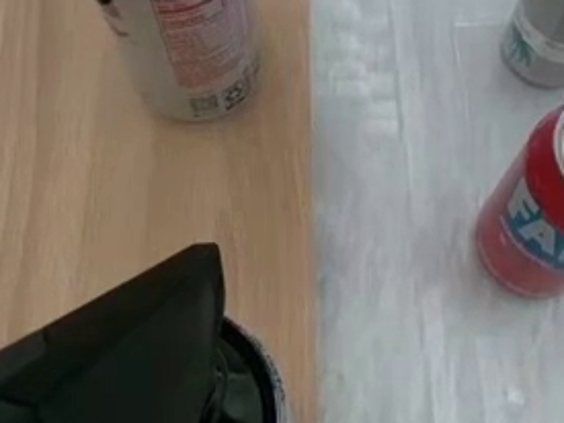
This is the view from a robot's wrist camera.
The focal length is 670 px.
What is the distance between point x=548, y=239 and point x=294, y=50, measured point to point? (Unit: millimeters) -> about 172 millimeters
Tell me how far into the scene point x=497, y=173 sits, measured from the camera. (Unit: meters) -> about 0.382 meters
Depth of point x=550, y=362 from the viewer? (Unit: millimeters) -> about 343 millimeters
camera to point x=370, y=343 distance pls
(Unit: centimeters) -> about 35.2 centimeters
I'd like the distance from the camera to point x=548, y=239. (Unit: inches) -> about 10.8 inches
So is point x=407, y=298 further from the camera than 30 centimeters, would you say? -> yes
